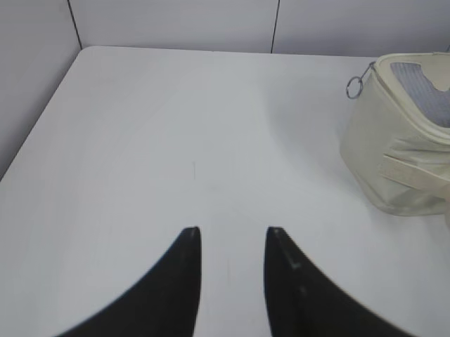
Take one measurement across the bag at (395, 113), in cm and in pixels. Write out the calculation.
Actual size ≈ 19.4 cm
Edge pixels: (395, 54), (395, 215)
Size in the image = 215 - 54 = 161 px
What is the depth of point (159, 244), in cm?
38.7
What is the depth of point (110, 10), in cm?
65.9
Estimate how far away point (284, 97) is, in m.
0.591
